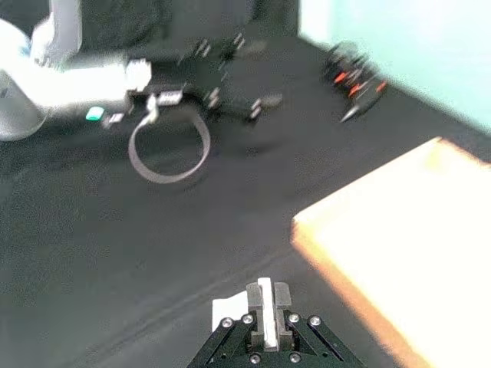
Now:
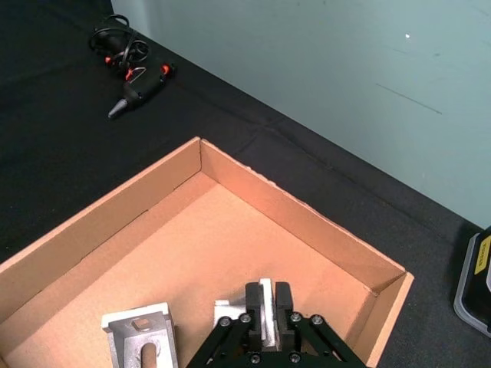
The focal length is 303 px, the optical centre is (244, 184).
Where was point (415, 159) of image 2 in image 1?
out of view
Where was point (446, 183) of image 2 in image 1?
out of view
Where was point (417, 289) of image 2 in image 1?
out of view
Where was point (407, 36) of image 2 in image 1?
out of view
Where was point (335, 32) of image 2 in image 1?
out of view
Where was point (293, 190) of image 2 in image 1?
out of view
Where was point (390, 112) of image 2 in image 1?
out of view
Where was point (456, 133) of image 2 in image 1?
out of view
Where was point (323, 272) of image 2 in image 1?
out of view
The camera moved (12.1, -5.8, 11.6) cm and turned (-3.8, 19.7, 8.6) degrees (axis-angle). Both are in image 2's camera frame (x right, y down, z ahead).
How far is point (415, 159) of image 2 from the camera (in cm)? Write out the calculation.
In image 1: out of view, so can't triangulate
Depth ≈ 57.6 cm
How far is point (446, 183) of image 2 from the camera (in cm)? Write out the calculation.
In image 1: out of view, so can't triangulate
Depth ≈ 56.1 cm
